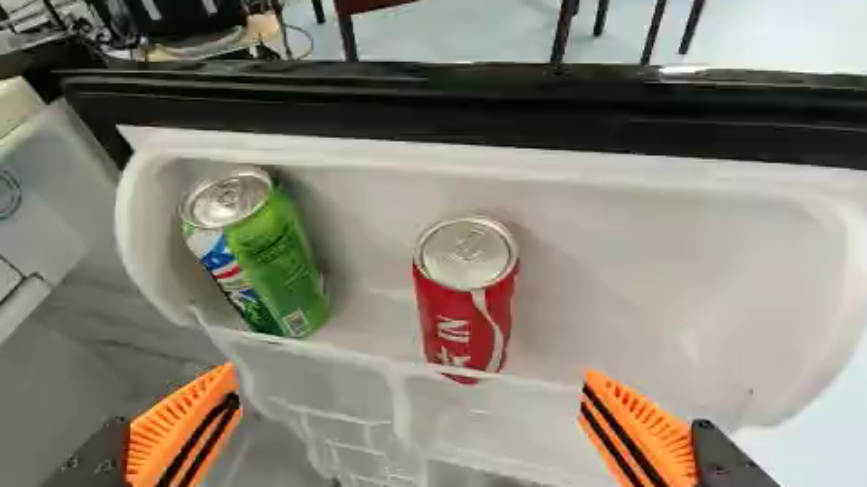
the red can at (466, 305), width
Roughly 2.0 in
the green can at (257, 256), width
Roughly 2.4 in
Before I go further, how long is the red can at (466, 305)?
Roughly 3.6 in
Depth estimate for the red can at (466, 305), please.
Roughly 8.6 in
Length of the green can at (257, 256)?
Roughly 4.7 in
